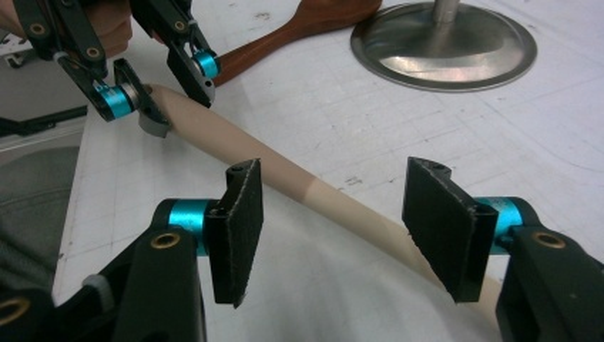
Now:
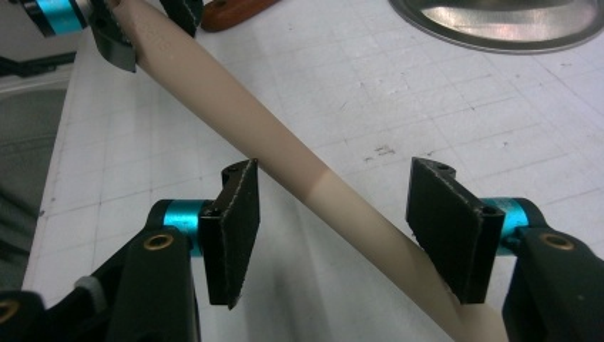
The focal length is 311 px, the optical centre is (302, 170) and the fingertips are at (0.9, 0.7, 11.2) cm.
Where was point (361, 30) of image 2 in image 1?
[330, 80]
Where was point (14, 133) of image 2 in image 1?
[28, 188]
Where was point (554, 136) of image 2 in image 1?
[494, 158]
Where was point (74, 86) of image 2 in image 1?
[86, 144]
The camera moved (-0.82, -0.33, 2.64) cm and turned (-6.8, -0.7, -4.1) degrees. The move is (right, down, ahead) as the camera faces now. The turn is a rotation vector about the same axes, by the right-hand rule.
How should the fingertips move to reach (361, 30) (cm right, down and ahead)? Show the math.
In image 1: (330, 80)
Lens distortion: small
With the camera's turn undone = (330, 80) rotated by (6.8, 0.7, 4.1) degrees = (343, 41)
Parallax in x = 343 - 361 = -18 px
Pixels from centre = 343 - 302 = 41 px
Depth = (focal length * move right - pixels from centre * move ahead) / parallax = (311 * (-0.82) - 41 * 2.64) / (-18) = (-255.02 - 108.24) / (-18) = -363.26 / (-18) = 20.2 cm
Right of the camera = (x - centre x) * depth / focal length = (361 - 302) * 20.2 / 311 = 3.8 cm
Down from the camera = (y - centre y) * depth / focal length = (30 - 170) * 20.2 / 311 = -9.1 cm
From the fingertips = (right, down, depth) - fingertips = (3.8, -9.1, 20.2) - (0.9, 0.7, 11.2) = (2.9, -9.8, 9.0) cm
Between the fingers? no
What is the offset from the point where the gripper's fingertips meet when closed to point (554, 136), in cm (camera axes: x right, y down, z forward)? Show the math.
In image 1: (494, 158)
Lens distortion: small
With the camera's turn undone = (494, 158) rotated by (6.8, 0.7, 4.1) degrees = (503, 135)
Parallax in x = 503 - 554 = -51 px
Pixels from centre = 503 - 302 = 201 px
Depth = (focal length * move right - pixels from centre * move ahead) / parallax = (311 * (-0.82) - 201 * 2.64) / (-51) = (-255.02 - 530.64) / (-51) = -785.66 / (-51) = 15.4 cm
Right of the camera ~ 12.7 cm
Down from the camera ~ -1.7 cm
From the fingertips = (right, down, depth) - fingertips = (12.7, -1.7, 15.4) - (0.9, 0.7, 11.2) = (11.8, -2.4, 4.2) cm
Between the fingers? no
